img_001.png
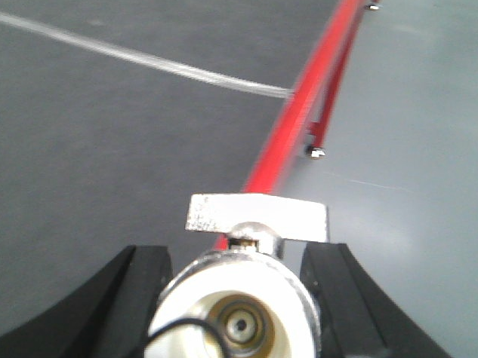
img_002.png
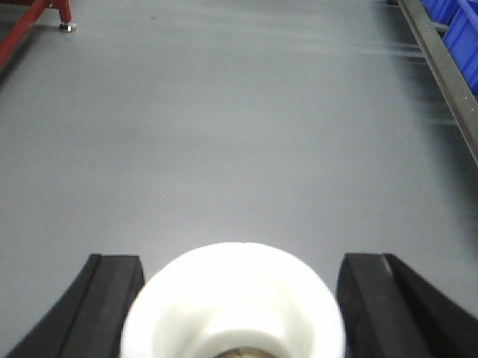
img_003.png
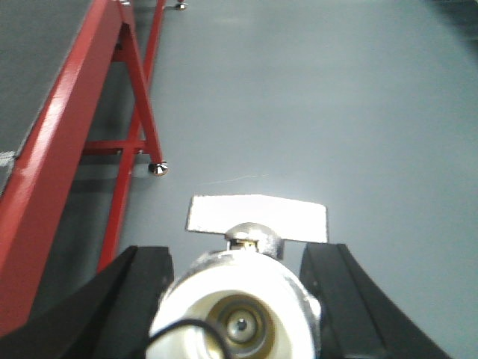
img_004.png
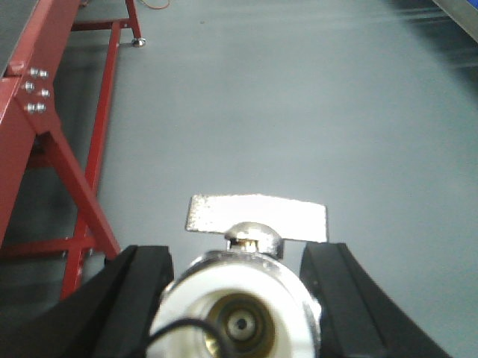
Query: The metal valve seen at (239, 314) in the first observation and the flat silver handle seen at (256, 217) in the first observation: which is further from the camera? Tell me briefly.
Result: Farther: the flat silver handle
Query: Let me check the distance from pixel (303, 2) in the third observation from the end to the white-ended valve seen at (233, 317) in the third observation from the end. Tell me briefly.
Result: roughly 2752 mm
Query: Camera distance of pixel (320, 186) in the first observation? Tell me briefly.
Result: Estimated at 1544 mm.
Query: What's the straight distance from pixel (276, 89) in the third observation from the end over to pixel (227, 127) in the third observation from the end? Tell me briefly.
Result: Close to 348 mm.
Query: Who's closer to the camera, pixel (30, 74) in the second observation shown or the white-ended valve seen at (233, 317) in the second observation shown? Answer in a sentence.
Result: It looks like the white-ended valve seen at (233, 317) in the second observation shown is nearer.
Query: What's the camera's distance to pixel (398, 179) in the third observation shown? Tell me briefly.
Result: Close to 1488 mm.
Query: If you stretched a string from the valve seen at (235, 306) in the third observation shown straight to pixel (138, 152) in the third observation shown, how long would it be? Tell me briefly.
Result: Around 1333 mm, point to point.
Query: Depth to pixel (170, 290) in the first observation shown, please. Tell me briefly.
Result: 98 mm.
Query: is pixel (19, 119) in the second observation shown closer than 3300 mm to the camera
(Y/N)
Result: Y.
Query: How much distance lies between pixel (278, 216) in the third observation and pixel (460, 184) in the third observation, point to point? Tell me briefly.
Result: About 1522 mm.
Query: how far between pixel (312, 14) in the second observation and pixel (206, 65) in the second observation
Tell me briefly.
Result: 833 mm or so.
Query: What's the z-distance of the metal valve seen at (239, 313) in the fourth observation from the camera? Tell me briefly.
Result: Around 122 mm.
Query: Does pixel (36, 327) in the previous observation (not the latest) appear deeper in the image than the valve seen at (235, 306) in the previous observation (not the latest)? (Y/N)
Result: N.
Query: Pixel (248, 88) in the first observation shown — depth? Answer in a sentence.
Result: It's about 659 mm away.
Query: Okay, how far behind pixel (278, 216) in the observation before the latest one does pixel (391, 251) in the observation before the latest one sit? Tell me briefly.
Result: Close to 1053 mm.
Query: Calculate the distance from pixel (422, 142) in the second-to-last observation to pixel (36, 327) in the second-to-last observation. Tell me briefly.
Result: 1765 mm or so.
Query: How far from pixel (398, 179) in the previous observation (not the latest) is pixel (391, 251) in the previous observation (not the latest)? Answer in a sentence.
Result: My estimate is 330 mm.
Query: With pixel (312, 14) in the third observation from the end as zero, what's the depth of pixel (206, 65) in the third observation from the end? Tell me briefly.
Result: About -468 mm.
